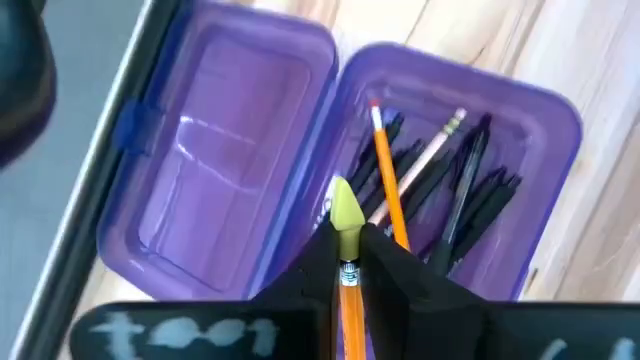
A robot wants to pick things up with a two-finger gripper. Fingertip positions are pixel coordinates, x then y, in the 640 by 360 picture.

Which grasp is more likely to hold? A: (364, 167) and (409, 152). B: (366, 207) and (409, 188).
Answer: A

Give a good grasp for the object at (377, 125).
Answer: [[366, 149], [398, 134]]

